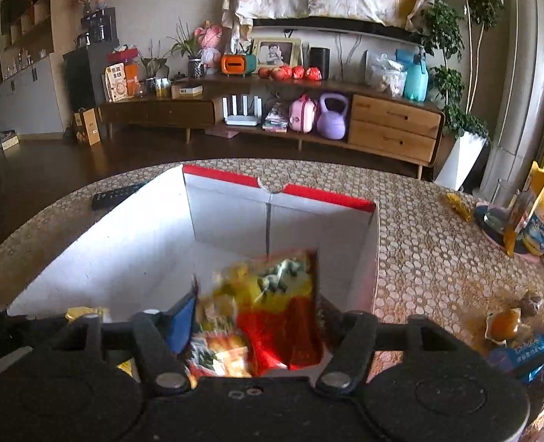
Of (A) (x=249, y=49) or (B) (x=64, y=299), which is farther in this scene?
(A) (x=249, y=49)

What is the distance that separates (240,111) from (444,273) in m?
1.680

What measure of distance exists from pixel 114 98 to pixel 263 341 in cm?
232.3

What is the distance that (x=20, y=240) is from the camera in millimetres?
335

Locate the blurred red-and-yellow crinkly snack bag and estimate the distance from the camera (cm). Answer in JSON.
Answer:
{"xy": [268, 309], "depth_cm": 11.5}

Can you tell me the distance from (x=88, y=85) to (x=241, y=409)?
251.2 centimetres

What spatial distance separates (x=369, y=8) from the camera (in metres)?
1.136

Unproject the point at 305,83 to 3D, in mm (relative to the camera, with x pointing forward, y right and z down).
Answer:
(1416, 192, -758)

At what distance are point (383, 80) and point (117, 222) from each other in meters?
1.452

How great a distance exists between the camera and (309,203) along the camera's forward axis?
25.7 cm

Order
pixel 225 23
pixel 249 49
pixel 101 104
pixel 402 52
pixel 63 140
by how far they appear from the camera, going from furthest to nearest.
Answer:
pixel 63 140
pixel 101 104
pixel 249 49
pixel 225 23
pixel 402 52

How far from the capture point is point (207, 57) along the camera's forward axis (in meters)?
1.620

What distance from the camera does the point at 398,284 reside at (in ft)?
0.980

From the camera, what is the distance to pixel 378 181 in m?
0.490

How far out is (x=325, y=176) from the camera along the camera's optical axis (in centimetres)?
49.9

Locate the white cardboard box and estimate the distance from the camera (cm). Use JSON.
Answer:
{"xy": [117, 241], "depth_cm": 22.9}

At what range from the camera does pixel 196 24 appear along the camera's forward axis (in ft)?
5.185

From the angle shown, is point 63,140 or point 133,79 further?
point 63,140

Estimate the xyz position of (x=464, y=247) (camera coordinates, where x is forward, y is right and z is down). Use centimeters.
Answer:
(34.9, 29.0, 3.6)
